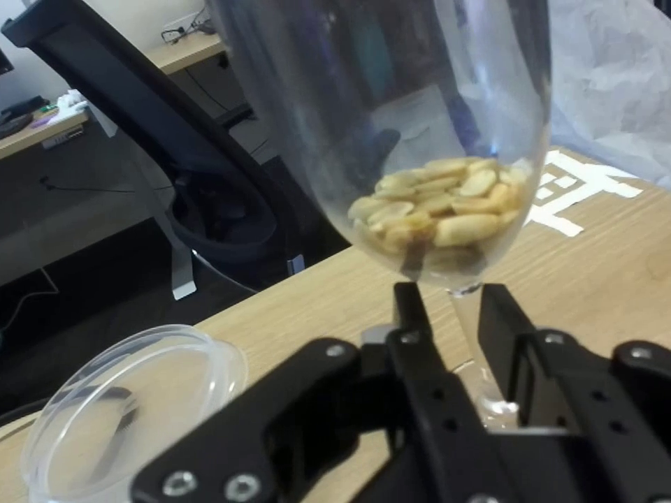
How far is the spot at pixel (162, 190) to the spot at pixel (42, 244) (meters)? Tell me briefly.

Straight line: 0.79 m.

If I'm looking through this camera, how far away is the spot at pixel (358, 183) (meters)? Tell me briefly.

About 0.13 m from the camera.

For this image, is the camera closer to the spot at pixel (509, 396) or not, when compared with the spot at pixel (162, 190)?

yes

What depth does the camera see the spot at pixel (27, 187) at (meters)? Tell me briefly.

About 2.60 m.

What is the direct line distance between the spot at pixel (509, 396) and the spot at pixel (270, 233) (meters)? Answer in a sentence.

They're about 0.99 m apart.

